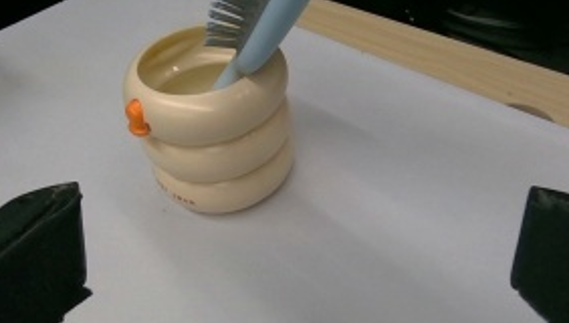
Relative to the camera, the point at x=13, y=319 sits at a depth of 61mm.
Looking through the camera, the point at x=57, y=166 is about 351mm away.
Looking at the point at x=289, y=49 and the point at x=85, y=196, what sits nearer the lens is the point at x=85, y=196.
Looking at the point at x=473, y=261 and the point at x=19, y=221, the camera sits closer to the point at x=19, y=221.
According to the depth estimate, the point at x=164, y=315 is 257mm from the camera.
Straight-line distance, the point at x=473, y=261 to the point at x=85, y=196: 273mm.
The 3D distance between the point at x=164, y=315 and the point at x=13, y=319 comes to 210mm.
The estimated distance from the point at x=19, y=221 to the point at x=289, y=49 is 400mm.
